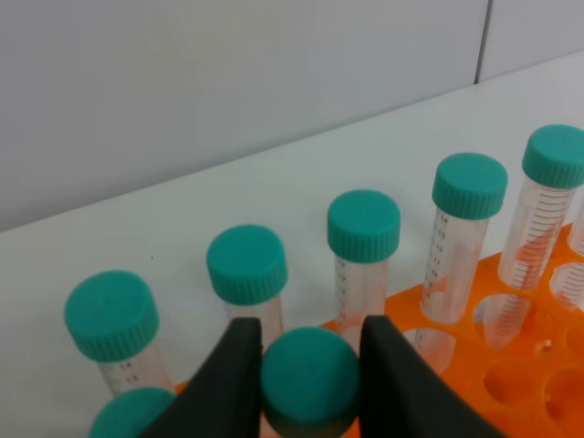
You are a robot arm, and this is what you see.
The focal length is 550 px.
Please estimate how far the spot at (453, 174) lies from the spot at (505, 380). Give it in centimetres.
9.5cm.
Looking at this photo, what's the depth of the spot at (505, 380)? Give it in centimetres.
21.6cm.
distance camera the spot at (192, 63)
Give it in centimetres.
33.5cm.
How far does the spot at (302, 278) sit from the spot at (216, 338)? Give it in centimetres.
5.9cm.
When you look at this picture and think about how far things are from the camera, which would you say is nearer, the spot at (280, 91) or the spot at (453, 174)?
The spot at (453, 174).
